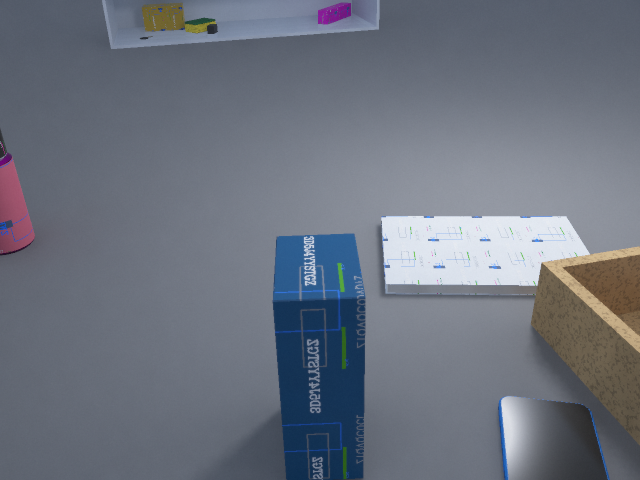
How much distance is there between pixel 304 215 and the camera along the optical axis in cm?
86.8

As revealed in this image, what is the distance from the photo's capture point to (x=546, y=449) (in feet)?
1.595

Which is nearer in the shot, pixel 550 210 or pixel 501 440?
pixel 501 440

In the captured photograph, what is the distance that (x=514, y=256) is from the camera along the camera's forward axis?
0.731 m

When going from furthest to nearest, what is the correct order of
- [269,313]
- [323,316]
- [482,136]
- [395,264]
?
[482,136] → [395,264] → [269,313] → [323,316]

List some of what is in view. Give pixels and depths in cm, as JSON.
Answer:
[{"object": "box", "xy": [320, 355], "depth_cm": 41.5}]

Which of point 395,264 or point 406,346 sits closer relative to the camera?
point 406,346

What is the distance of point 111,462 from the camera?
496 mm

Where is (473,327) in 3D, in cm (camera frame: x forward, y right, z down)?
(63.7, 15.8, 9.0)

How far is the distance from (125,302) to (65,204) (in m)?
0.304

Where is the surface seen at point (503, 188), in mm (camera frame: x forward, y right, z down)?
(929, 276, -77)

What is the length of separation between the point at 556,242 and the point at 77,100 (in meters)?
1.100

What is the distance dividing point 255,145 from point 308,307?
2.490 ft

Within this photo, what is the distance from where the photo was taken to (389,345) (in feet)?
2.018

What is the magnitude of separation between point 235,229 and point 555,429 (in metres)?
0.483

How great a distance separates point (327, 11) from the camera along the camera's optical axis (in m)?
2.049

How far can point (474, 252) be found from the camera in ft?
2.432

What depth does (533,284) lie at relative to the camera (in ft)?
2.226
